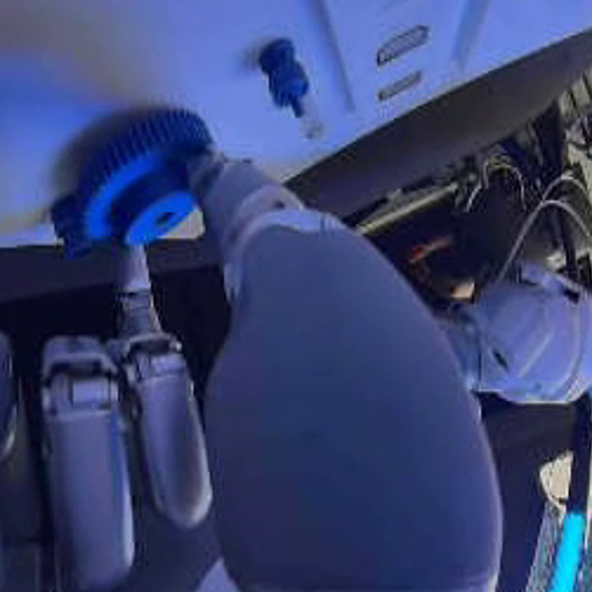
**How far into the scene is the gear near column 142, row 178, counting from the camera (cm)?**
It's roughly 10.1 cm from the lens.

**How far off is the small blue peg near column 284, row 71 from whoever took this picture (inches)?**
Roughly 4.0 in.

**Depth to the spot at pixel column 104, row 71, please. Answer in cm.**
Depth: 7.0 cm.

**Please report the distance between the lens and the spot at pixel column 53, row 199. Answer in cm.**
Approximately 10.7 cm.

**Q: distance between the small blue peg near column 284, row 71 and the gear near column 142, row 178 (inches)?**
~2.3 in

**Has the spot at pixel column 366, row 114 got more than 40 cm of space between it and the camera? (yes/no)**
No

